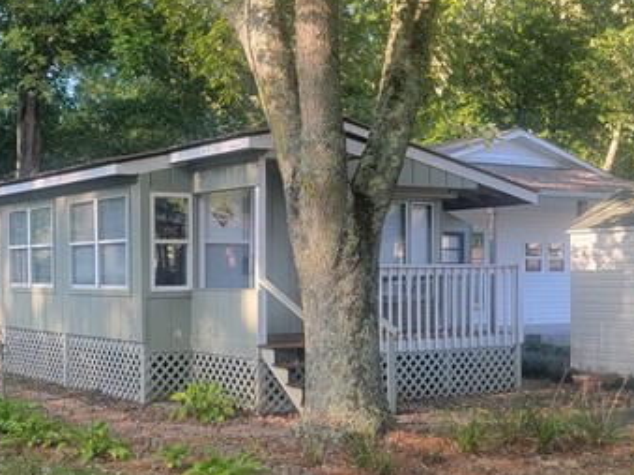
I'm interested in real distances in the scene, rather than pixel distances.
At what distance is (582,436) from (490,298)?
15.8 feet

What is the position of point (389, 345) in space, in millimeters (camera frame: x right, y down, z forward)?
(824, 1235, 10822)

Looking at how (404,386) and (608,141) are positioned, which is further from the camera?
(608,141)

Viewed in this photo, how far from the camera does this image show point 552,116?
2846 centimetres

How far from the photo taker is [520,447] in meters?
8.41

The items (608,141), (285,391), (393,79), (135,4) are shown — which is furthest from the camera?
(608,141)

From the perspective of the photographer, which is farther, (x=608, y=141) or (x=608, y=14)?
(x=608, y=141)

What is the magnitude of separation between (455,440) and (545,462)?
78 cm

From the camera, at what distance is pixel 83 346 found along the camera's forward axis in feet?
42.8

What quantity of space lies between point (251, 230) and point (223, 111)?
37.1 feet

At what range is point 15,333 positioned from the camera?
15.0m

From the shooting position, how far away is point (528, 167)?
21.7 metres

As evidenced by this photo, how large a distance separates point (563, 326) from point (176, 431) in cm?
1254

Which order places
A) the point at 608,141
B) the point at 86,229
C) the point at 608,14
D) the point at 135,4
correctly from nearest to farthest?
the point at 86,229 < the point at 135,4 < the point at 608,14 < the point at 608,141

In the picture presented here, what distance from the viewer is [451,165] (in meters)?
13.0

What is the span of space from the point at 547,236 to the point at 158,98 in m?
9.24

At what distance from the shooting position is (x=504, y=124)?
28012 millimetres

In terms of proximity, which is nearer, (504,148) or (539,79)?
(504,148)

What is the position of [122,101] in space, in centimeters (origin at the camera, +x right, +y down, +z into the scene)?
(-455, -318, 2173)

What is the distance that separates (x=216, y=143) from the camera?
35.9ft

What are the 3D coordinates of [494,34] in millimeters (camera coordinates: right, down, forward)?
(4518, -5205, 25128)

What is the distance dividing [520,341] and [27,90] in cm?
1150

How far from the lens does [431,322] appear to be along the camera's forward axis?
501 inches
